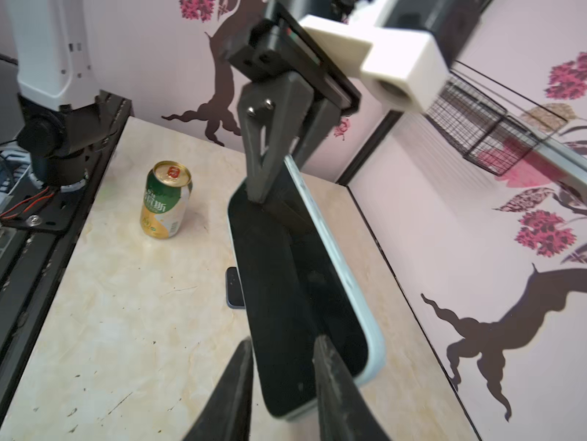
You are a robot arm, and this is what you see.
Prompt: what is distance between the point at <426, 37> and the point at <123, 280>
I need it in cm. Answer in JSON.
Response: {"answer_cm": 41.5}

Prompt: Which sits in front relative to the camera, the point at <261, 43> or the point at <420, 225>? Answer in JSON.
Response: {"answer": "point at <261, 43>"}

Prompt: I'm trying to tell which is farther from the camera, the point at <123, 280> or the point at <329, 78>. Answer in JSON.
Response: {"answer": "point at <123, 280>"}

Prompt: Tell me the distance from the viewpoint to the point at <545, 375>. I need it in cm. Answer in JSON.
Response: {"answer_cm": 48.7}

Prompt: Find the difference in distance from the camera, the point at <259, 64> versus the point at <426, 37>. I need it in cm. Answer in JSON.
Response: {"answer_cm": 4.9}

